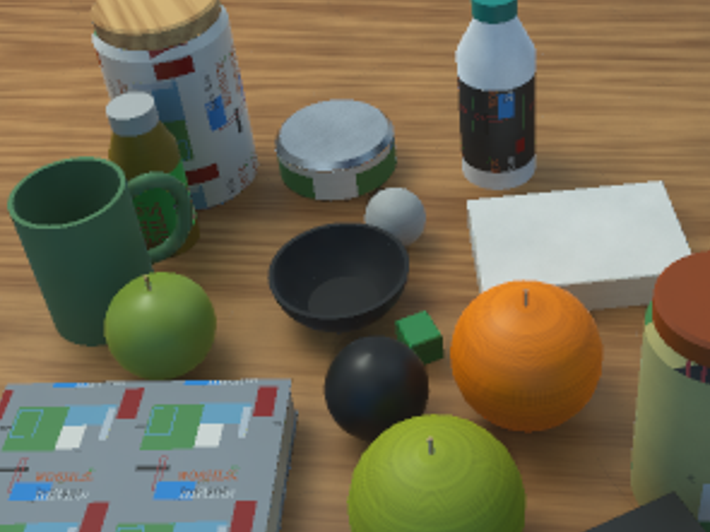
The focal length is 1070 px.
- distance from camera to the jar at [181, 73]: 27 inches
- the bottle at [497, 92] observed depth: 27 inches
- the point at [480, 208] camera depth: 27 inches
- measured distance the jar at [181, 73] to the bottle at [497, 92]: 8 inches
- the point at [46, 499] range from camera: 22 inches
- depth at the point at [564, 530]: 21 inches
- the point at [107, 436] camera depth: 23 inches
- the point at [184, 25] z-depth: 26 inches
